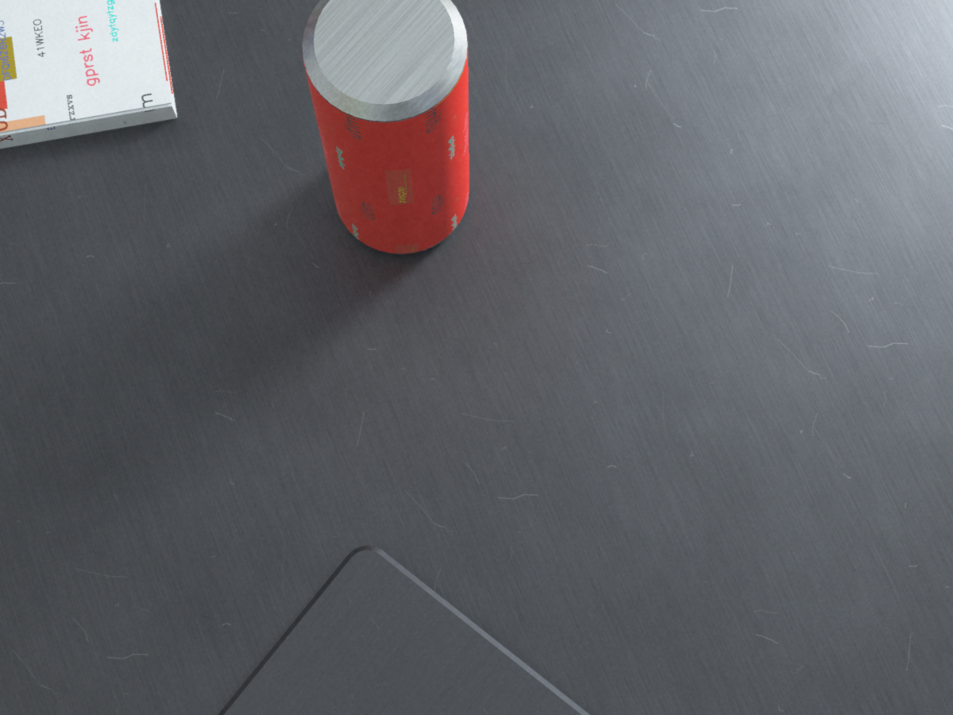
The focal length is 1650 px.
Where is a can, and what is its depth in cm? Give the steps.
Location: (392, 117)
Edge pixels: (318, 127), (468, 126)
Size in pixels = √((468 − 318)² + (127 − 126)²) = 150 px
Actual size ≈ 5.1 cm
Distance = focal length × actual size / size in pixels = 1650 × 5.1 / 150 = 56.1 cm
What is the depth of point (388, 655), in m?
0.592
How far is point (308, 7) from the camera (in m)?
0.676
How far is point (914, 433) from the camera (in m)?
0.627
